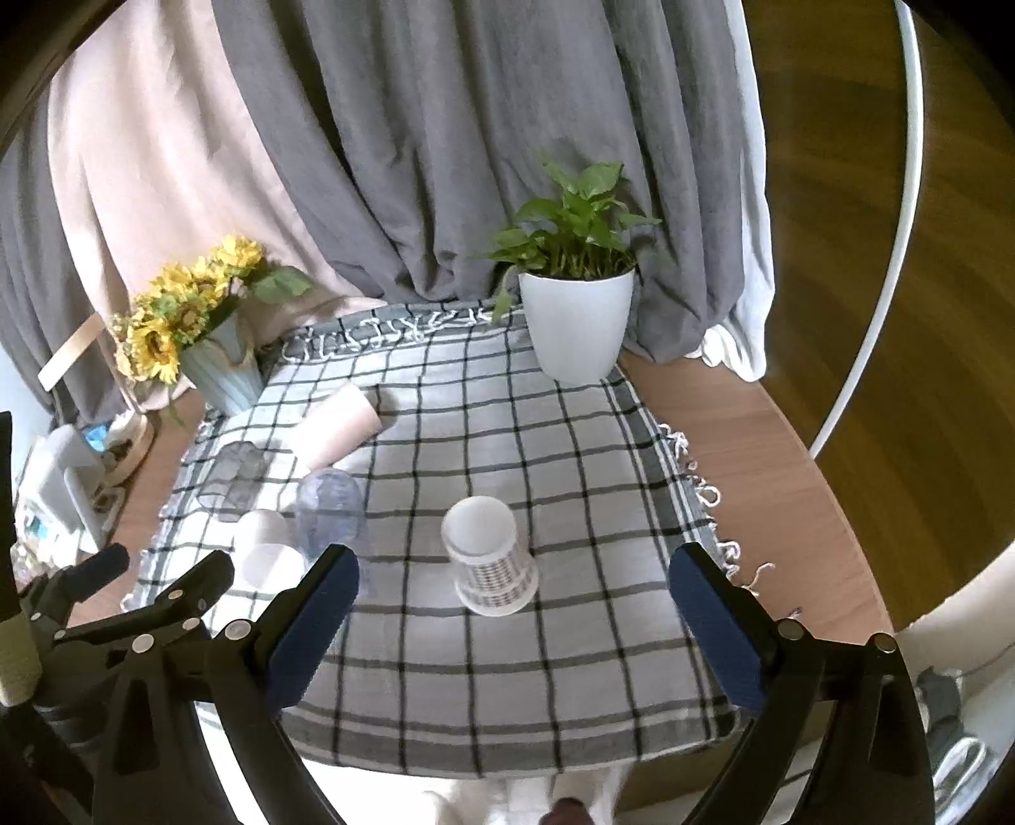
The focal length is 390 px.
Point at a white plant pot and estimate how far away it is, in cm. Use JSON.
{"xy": [576, 319], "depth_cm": 42.8}
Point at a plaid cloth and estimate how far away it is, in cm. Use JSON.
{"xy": [597, 674], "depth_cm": 26.3}
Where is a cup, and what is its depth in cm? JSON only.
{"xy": [495, 574], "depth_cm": 26.8}
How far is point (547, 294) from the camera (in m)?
0.411
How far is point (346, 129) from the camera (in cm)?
37.0
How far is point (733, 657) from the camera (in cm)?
6.8
